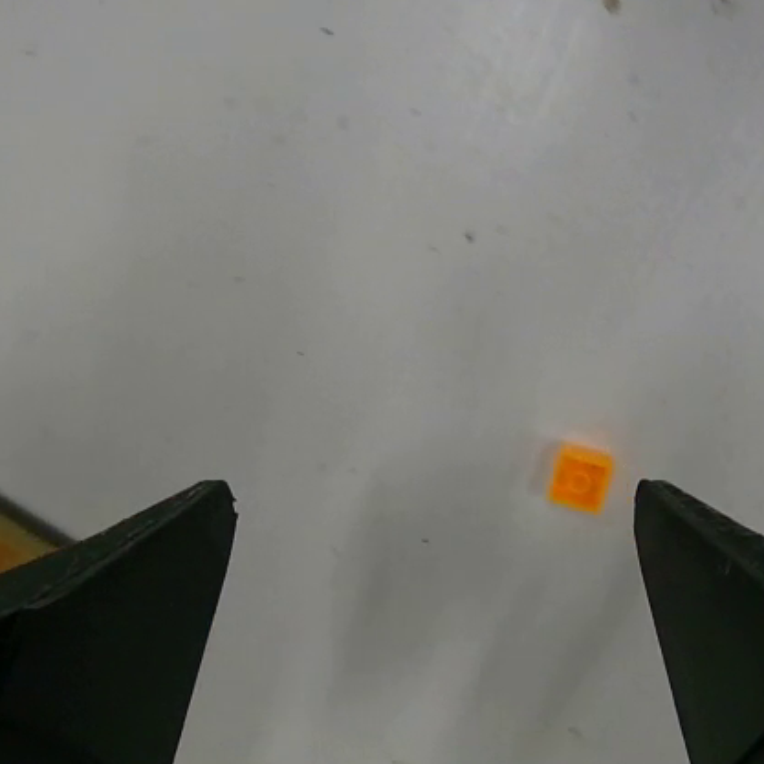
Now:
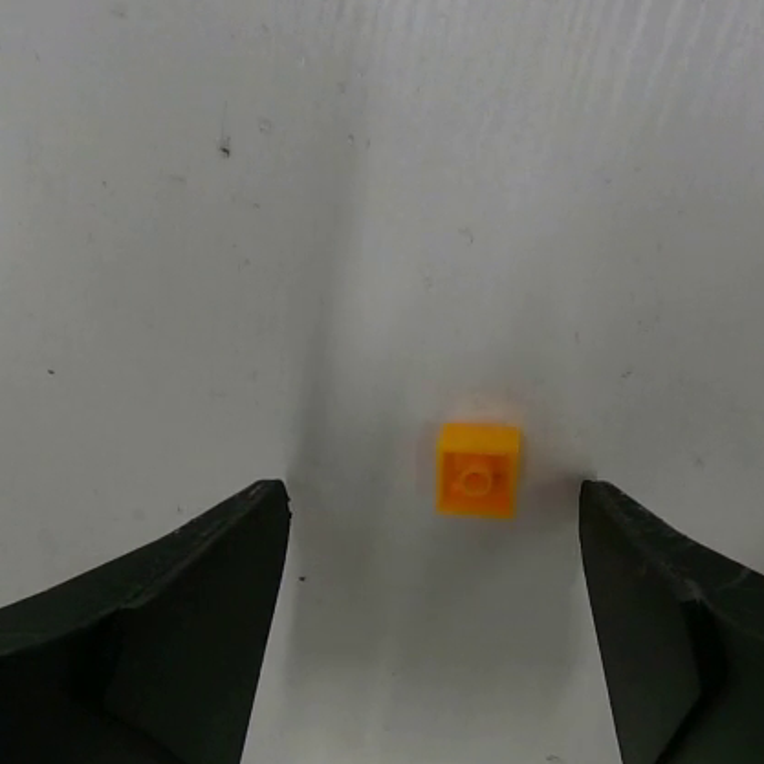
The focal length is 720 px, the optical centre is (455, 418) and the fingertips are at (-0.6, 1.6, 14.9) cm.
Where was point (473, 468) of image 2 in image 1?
[580, 472]
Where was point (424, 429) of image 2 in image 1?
[548, 443]
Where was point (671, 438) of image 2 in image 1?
[714, 481]
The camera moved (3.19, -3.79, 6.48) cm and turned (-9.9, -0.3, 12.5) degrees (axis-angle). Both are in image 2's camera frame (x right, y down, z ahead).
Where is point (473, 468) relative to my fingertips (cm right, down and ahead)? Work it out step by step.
Match in image 1: (580, 472)
Lens distortion: small
Corrected for the turn = (580, 472) rotated by (9.9, 0.3, -12.5) degrees = (580, 319)
Disparity in y = 319 - 468 = -149 px
Pixels from centre = 319 - 418 = -99 px
Depth = (focal length * move down - pixels from centre * move ahead) / disparity = (720 * (-3.79) - (-99) * 6.48) / (-149) = (-2728.8 - (-641.52)) / (-149) = -2087.28 / (-149) = 14.0 cm
Right of the camera = (x - centre x) * depth / focal length = (473 - 455) * 14.0 / 720 = 0.3 cm
Down from the camera = (y - centre y) * depth / focal length = (468 - 418) * 14.0 / 720 = 1.0 cm
From the fingertips = (right, down, depth) - fingertips = (0.3, 1.0, 14.0) - (-0.6, 1.6, 14.9) = (0.9, -0.6, -0.9) cm
Would closing now pinch that exact spot? maybe
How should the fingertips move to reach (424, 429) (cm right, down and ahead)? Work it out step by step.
Match in image 1: (548, 443)
Lens distortion: small
Corrected for the turn = (548, 443) rotated by (9.9, 0.3, -12.5) degrees = (542, 297)
Disparity in y = 297 - 429 = -132 px
Pixels from centre = 297 - 418 = -121 px
Depth = (focal length * move down - pixels from centre * move ahead) / disparity = (720 * (-3.79) - (-121) * 6.48) / (-132) = (-2728.8 - (-784.08)) / (-132) = -1944.72 / (-132) = 14.7 cm
Right of the camera = (x - centre x) * depth / focal length = (424 - 455) * 14.7 / 720 = -0.6 cm
Down from the camera = (y - centre y) * depth / focal length = (429 - 418) * 14.7 / 720 = 0.2 cm
From the fingertips = (right, down, depth) - fingertips = (-0.6, 0.2, 14.7) - (-0.6, 1.6, 14.9) = (0.0, -1.4, -0.2) cm
Would closing now pinch that exact spot? maybe
